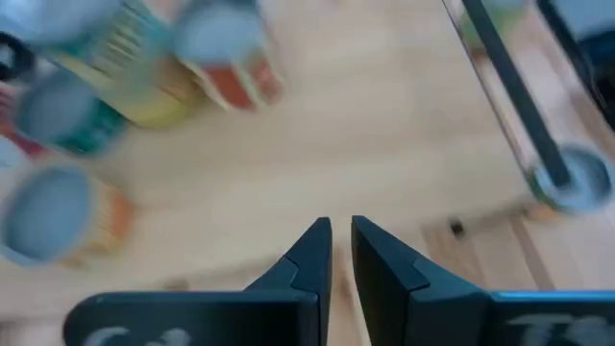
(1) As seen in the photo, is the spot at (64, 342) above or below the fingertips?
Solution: Below.
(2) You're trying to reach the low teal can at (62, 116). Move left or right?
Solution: Left.
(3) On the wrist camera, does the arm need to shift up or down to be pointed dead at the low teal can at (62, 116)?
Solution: Up.
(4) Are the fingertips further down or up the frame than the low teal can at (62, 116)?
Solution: Down.
